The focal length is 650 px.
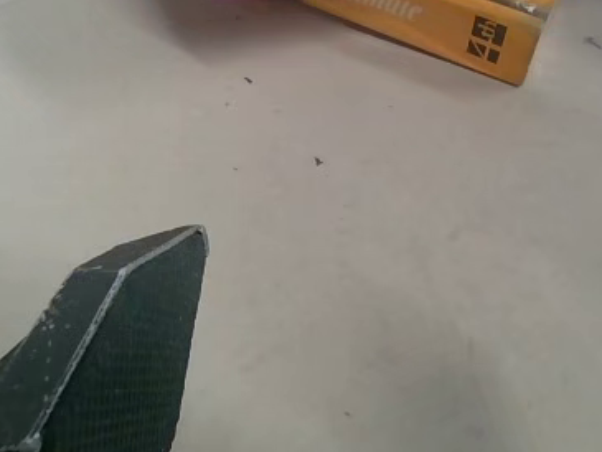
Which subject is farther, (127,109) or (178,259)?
(127,109)

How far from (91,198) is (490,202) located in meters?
0.11

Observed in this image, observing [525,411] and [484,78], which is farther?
[484,78]

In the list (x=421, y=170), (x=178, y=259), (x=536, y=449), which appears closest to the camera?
(x=178, y=259)

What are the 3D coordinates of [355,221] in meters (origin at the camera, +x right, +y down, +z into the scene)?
(0.015, -0.001, 0.174)

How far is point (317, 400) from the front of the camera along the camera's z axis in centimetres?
13.7

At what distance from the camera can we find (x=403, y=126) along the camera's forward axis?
0.20 meters

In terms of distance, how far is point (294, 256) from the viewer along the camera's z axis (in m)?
0.16

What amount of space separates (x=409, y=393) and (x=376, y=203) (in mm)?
58

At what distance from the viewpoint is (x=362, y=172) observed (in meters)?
0.19

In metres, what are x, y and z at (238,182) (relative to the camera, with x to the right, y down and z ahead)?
(-0.017, -0.012, 0.181)

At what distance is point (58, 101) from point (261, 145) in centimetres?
6.2

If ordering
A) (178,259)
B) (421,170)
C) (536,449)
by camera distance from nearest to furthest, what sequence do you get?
(178,259) < (536,449) < (421,170)

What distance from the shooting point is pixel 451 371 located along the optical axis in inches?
5.65

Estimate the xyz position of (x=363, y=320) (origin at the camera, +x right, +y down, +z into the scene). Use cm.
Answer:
(1.5, 2.2, 15.2)

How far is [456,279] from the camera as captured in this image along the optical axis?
162 millimetres

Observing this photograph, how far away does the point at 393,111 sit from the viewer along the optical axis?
0.684 ft

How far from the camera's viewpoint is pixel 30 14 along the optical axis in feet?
0.76

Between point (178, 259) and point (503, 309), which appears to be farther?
point (503, 309)

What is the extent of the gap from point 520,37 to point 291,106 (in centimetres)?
8.4

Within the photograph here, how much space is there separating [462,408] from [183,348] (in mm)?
70

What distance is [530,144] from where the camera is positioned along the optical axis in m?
0.20
